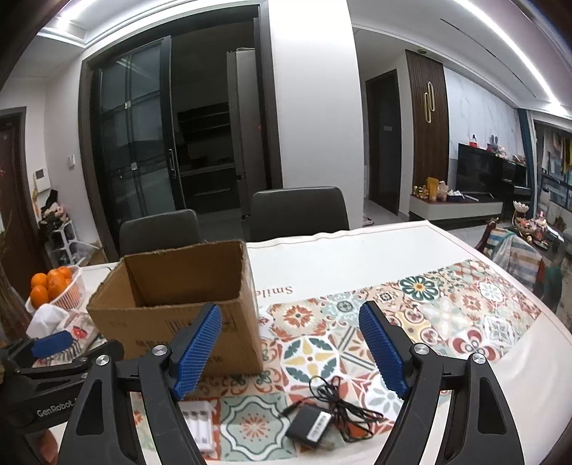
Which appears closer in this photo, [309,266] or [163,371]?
[163,371]

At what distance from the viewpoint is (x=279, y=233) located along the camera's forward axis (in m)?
0.834

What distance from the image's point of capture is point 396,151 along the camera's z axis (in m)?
2.565

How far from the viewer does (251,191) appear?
1629mm

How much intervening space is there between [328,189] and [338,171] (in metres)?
0.693

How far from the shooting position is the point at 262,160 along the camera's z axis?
152.2 centimetres

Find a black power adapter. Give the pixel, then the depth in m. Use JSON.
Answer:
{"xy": [310, 426], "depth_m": 0.180}

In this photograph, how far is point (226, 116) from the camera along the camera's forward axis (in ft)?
9.119

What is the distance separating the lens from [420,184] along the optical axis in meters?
2.356

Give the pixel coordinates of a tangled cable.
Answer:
[343,404]

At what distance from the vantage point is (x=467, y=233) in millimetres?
2070

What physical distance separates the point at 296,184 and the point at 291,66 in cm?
82.0

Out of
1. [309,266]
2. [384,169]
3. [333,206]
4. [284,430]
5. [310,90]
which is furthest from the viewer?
[384,169]

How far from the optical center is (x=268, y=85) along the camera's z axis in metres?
1.105

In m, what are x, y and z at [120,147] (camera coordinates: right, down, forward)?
(-1.270, -0.747, 1.169)

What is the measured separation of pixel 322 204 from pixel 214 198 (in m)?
2.710

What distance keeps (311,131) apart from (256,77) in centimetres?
59.7

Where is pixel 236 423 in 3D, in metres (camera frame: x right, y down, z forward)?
(-0.066, 0.223, 0.206)

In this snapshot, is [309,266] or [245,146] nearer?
[309,266]
